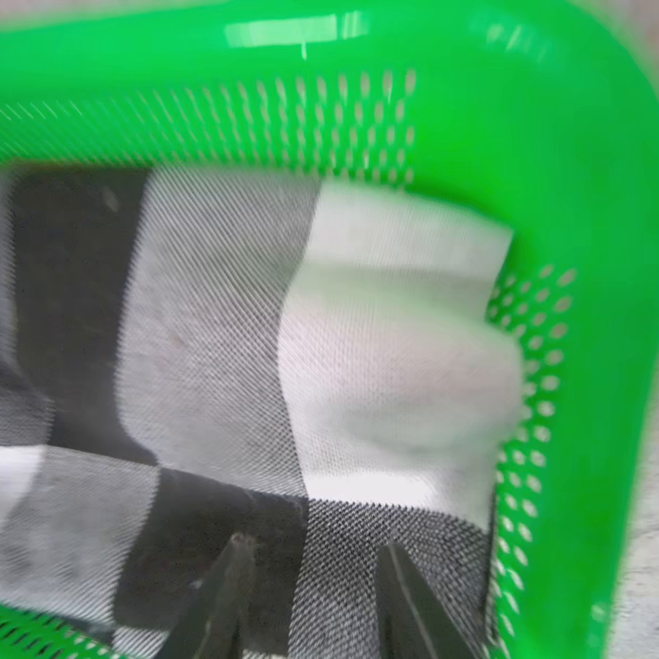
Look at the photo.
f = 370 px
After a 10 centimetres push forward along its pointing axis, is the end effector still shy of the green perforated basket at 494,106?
no

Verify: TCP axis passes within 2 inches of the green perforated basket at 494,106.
no

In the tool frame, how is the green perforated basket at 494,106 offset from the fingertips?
right by 5.5 centimetres, then up by 9.7 centimetres, then forward by 7.2 centimetres

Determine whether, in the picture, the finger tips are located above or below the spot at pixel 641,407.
below

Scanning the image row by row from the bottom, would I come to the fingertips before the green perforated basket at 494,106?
yes

